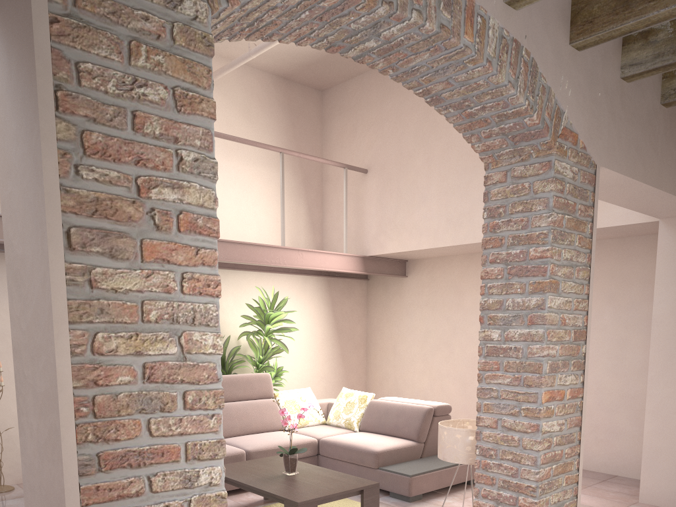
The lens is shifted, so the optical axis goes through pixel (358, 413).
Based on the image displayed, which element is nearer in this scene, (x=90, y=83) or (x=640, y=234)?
(x=90, y=83)

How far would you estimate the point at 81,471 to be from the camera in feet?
4.85

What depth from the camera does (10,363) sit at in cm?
525

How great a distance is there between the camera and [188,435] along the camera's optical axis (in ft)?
5.49

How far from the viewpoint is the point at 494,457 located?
319 cm

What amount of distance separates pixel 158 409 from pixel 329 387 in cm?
619

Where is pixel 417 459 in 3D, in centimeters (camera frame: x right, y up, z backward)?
(53, -41, -540)

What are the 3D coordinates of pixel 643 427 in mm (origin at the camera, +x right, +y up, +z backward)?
(2645, -130, -5553)

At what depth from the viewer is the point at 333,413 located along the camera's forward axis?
6.20m

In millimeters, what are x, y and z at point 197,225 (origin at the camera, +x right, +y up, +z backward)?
(-434, 508, -1618)

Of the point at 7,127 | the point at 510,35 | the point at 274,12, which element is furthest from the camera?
the point at 510,35

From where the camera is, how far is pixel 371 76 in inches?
264

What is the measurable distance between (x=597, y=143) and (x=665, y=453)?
104 inches

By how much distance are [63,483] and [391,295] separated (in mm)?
6601

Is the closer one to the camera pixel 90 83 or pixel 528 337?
pixel 90 83

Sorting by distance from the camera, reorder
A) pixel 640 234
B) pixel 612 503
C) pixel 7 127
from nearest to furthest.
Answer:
1. pixel 7 127
2. pixel 612 503
3. pixel 640 234

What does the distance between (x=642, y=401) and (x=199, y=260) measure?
16.3ft

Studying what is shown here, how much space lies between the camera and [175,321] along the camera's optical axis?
1.61m

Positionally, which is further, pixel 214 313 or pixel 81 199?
pixel 214 313

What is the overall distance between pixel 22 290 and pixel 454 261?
5.92m

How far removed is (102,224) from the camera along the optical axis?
1.46 m

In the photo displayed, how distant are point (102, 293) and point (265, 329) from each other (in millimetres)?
4804

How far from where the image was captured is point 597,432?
5.88m
